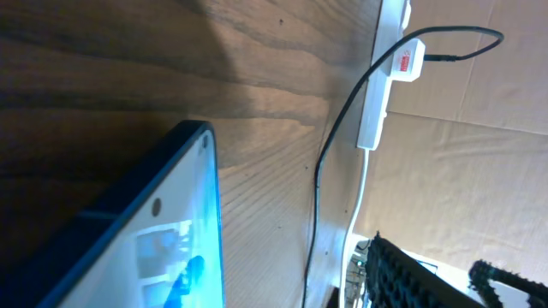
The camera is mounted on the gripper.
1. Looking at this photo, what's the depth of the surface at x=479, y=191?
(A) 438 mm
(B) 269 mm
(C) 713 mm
(C)
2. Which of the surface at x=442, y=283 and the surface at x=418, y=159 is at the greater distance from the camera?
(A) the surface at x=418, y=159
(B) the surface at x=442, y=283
(A)
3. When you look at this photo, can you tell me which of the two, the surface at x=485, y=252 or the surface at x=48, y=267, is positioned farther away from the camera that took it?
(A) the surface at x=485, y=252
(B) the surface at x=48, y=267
(A)
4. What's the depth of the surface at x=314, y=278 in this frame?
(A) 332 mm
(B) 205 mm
(A)
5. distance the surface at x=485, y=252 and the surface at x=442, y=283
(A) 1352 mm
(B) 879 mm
(B)
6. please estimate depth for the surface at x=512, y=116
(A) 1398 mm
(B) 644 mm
(B)
